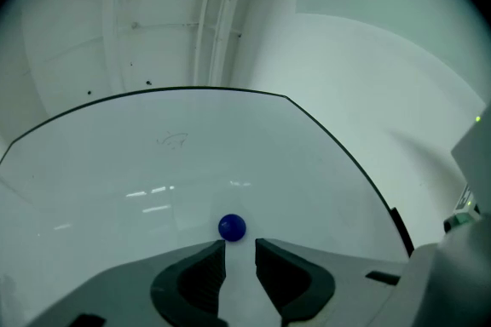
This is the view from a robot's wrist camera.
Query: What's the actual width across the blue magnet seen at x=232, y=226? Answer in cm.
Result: 2.8 centimeters
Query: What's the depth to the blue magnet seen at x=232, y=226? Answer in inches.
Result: 4.9 inches
